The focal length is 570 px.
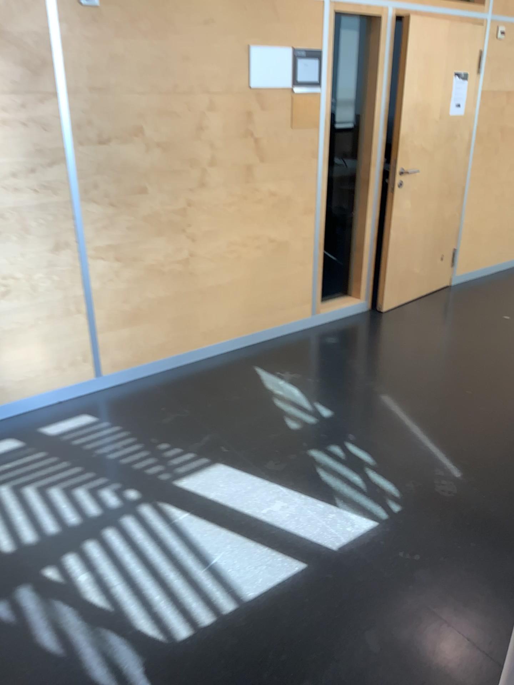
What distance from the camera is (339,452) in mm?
2688

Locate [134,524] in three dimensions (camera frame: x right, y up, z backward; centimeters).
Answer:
(-47, -74, -223)

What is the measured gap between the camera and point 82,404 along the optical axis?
311 cm

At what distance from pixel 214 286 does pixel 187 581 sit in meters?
1.96

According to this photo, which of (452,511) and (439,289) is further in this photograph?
(439,289)

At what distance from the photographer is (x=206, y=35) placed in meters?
3.00

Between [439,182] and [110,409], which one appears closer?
[110,409]

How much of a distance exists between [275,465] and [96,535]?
825 millimetres

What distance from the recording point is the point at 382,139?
3934 mm

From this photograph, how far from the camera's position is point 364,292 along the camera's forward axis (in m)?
4.36

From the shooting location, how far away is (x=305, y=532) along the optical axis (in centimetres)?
220

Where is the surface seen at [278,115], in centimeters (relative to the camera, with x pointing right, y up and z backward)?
(13, 132, -343)

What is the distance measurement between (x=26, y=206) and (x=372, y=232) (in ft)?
7.97

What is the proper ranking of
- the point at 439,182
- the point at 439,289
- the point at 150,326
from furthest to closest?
the point at 439,289 → the point at 439,182 → the point at 150,326

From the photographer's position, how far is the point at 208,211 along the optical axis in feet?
11.0

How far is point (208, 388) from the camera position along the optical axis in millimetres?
3270

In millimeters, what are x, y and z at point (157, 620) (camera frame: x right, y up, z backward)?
(-312, -912, -1830)

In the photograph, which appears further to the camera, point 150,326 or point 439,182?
point 439,182

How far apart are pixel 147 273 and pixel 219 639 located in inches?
80.0

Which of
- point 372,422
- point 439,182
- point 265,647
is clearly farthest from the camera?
point 439,182

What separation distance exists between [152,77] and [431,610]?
2.66 metres

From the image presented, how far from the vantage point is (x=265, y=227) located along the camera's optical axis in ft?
12.0

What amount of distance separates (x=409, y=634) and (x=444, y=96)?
3.69 metres
